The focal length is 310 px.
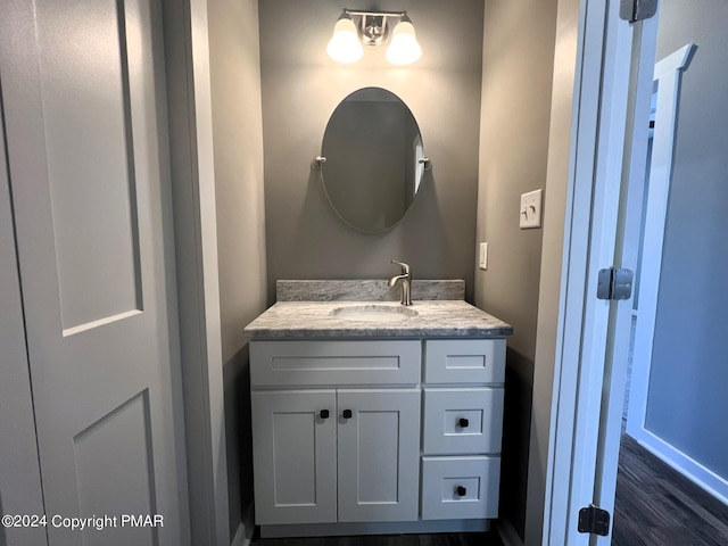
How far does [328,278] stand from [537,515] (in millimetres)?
1222

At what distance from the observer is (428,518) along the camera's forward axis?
1161mm

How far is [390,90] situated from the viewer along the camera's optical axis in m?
1.54

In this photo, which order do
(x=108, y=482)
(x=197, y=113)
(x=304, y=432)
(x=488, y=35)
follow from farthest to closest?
1. (x=488, y=35)
2. (x=304, y=432)
3. (x=197, y=113)
4. (x=108, y=482)

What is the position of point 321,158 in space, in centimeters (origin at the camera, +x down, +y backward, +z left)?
(-56, -153, 21)

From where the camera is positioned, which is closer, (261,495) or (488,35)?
(261,495)

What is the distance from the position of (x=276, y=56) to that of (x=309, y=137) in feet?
1.28

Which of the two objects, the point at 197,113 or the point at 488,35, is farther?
the point at 488,35

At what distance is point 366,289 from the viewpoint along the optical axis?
1.60 metres

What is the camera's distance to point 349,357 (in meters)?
1.11

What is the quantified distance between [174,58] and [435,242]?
1248 mm

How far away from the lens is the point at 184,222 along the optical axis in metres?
0.88

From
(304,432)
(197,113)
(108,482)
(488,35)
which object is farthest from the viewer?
(488,35)

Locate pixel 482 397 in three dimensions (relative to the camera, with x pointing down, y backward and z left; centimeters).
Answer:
(45, -112, -43)

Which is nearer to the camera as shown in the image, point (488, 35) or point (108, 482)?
point (108, 482)

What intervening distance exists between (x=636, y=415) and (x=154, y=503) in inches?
95.3

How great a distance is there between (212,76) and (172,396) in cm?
98

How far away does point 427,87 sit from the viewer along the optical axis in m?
1.54

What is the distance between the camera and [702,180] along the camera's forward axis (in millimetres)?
1515

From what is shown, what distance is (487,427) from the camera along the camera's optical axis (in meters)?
1.13

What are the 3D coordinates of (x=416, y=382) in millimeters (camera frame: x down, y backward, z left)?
(392, -1120, -189)

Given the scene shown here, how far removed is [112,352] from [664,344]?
7.94ft

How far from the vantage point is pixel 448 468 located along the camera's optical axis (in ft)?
3.76
